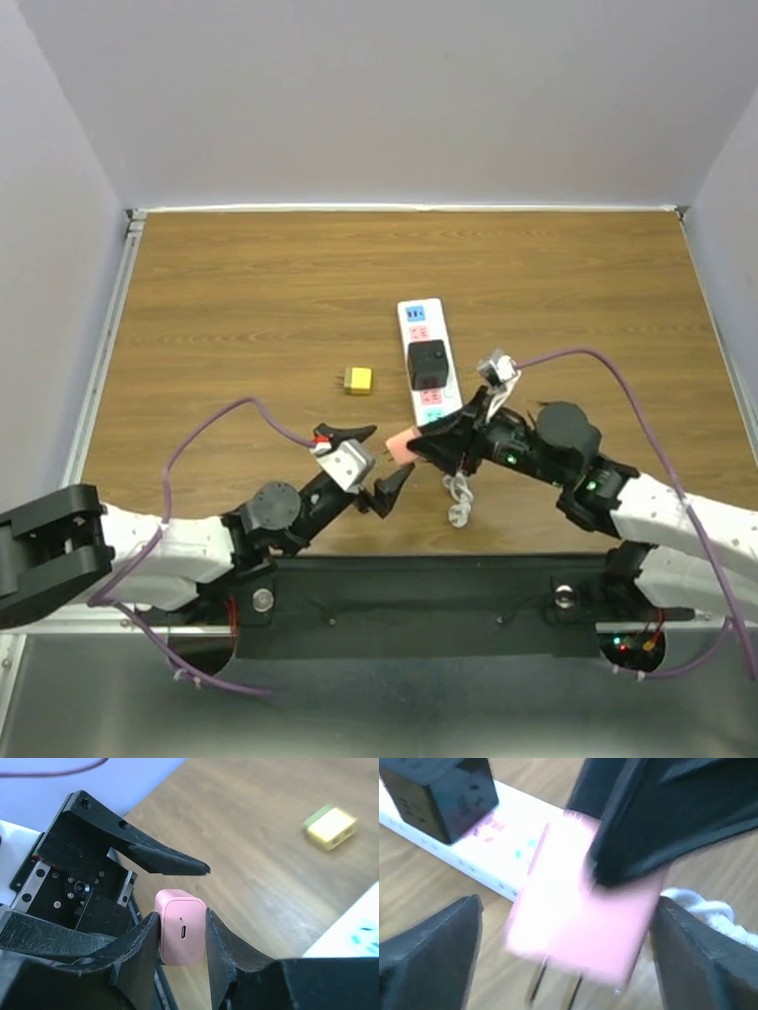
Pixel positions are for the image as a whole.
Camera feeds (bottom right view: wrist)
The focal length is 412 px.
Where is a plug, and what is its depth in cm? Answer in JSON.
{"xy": [584, 916], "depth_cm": 12.2}
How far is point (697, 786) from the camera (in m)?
0.114
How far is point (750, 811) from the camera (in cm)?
11.9
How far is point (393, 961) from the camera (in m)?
0.087
